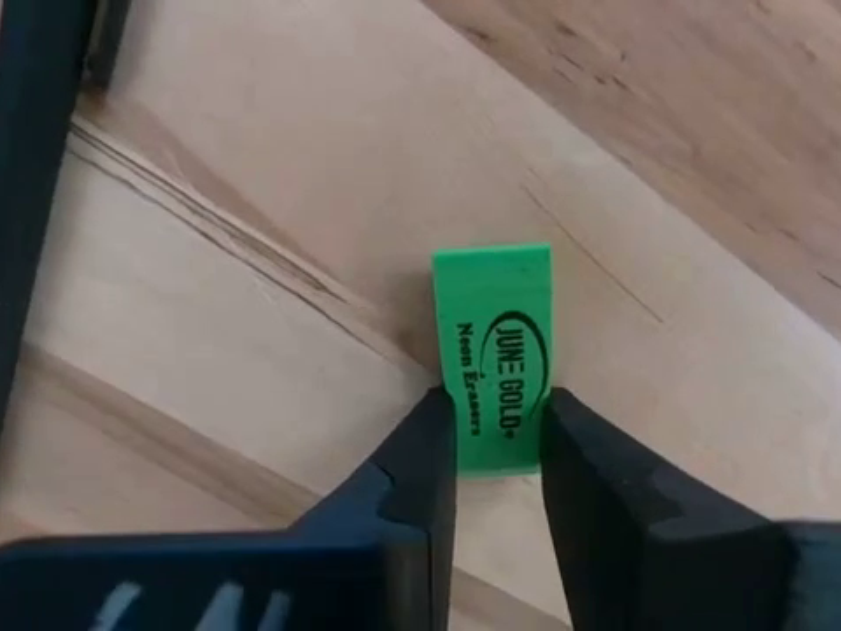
**Question:** How far should the jaws open to grab the green eraser at column 494, row 353 (millimetres)?
**Answer:** 18 millimeters

**Question:** Report the longest visible dimension of the green eraser at column 494, row 353. Report lengths in millimetres.
**Answer:** 40 millimeters

**Question:** At what distance from the camera does the dark pen at column 7, row 262 appear (millimetres)?
**Answer:** 91 millimeters

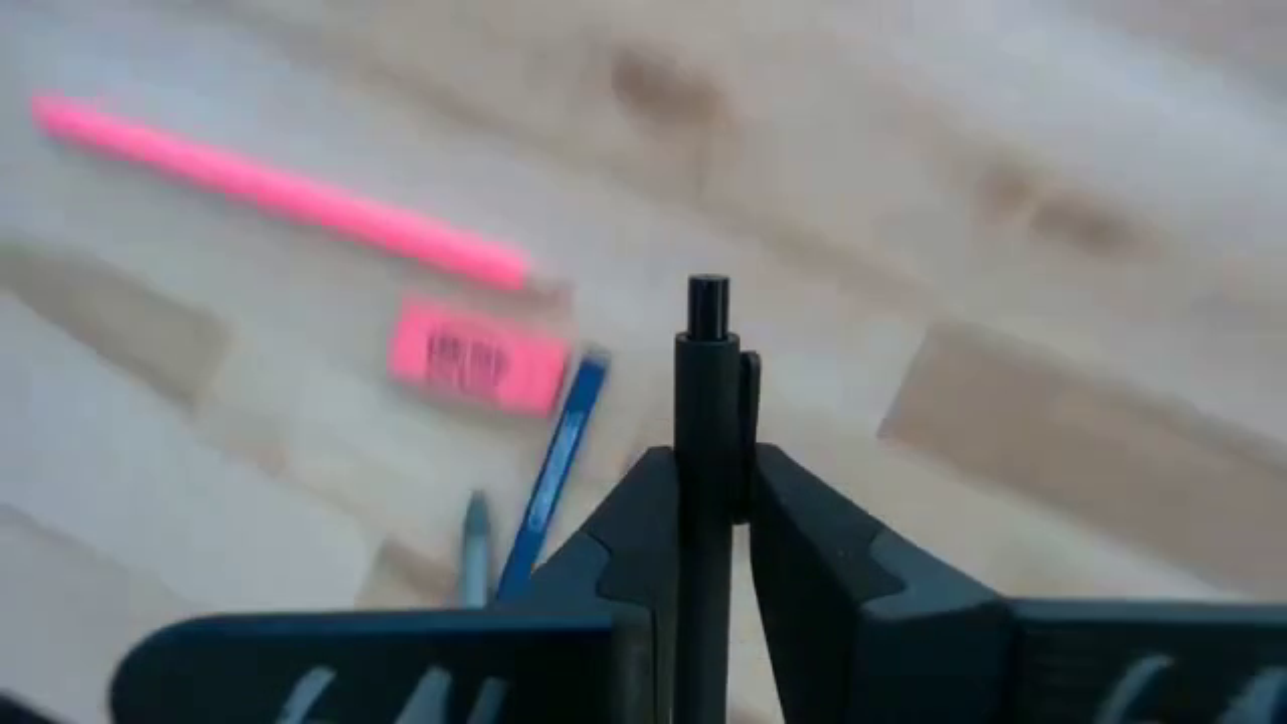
**Question:** How far should the jaws open to grab the pink eraser at column 477, row 358 (millimetres)?
**Answer:** 25 millimeters

**Question:** Report the longest visible dimension of the pink eraser at column 477, row 358. Report lengths in millimetres.
**Answer:** 55 millimeters

**Question:** At what distance from the camera does the pen at column 706, row 405 appear (millimetres)?
**Answer:** 98 millimeters

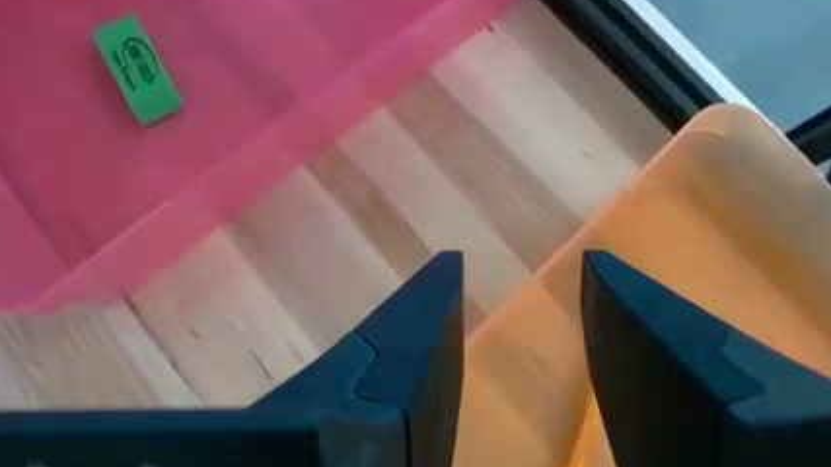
**Question:** At what distance from the camera does the green eraser at column 139, row 72 appear (millimetres)?
**Answer:** 273 millimeters

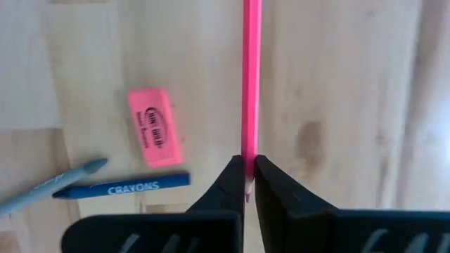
**Question:** At what distance from the camera does the pink eraser at column 155, row 127 appear (millimetres)?
**Answer:** 139 millimeters

